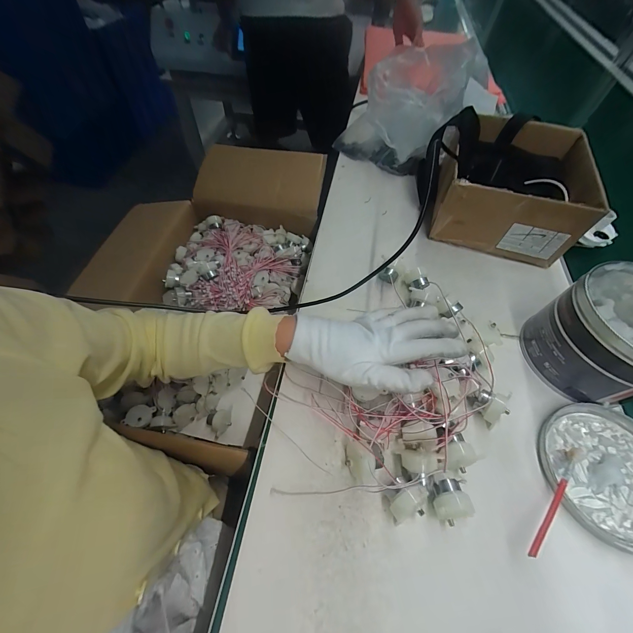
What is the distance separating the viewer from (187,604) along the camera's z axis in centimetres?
28.7

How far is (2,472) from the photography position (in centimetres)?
15.3

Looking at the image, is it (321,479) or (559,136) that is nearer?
(321,479)

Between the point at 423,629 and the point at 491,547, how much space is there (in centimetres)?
8.8

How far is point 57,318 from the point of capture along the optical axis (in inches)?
8.87

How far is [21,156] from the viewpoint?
3.323 ft

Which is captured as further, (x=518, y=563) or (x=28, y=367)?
(x=518, y=563)

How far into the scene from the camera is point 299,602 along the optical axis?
227 mm

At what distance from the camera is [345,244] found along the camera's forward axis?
0.447 meters

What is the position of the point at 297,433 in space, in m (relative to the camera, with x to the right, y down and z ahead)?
(-0.019, 0.123, 0.300)

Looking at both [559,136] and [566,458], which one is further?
[559,136]

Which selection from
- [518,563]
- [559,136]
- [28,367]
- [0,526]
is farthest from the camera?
[559,136]

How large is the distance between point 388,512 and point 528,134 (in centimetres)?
57.7

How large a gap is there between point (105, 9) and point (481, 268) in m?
2.011

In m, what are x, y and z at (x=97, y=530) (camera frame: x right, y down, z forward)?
(-0.139, 0.136, 0.181)

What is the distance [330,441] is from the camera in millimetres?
296

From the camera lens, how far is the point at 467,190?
0.375 m

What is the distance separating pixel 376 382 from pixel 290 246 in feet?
1.278

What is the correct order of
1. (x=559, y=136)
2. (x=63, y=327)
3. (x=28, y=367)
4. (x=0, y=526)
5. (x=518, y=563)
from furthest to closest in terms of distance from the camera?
1. (x=559, y=136)
2. (x=518, y=563)
3. (x=63, y=327)
4. (x=28, y=367)
5. (x=0, y=526)

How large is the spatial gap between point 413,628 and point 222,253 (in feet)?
1.813

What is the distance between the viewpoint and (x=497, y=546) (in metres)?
0.254

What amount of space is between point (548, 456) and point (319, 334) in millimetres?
264

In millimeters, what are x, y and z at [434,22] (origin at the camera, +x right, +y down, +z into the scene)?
(562, -1400, 1361)
